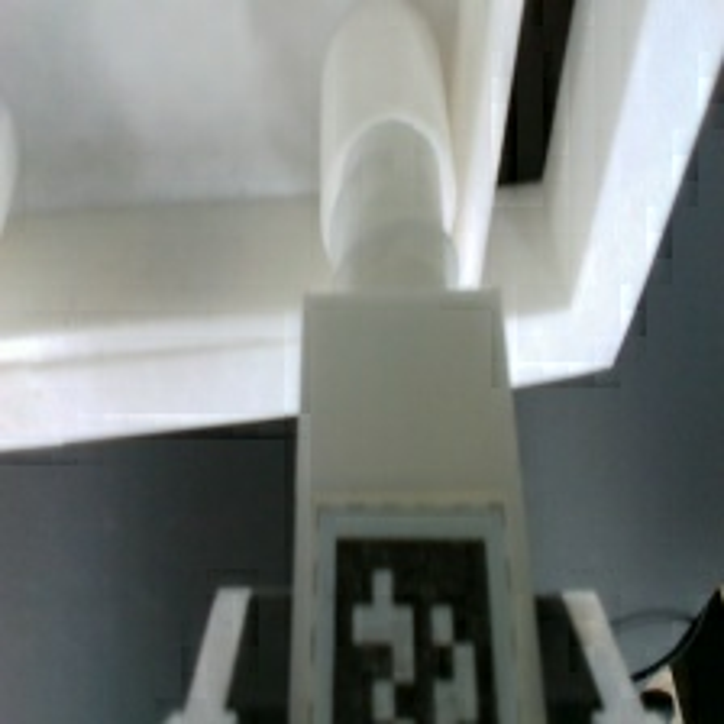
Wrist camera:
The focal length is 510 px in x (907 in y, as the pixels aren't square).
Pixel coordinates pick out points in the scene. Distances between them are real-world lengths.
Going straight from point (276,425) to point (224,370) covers 68 mm.
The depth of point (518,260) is 150 mm.
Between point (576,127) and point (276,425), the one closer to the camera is point (576,127).
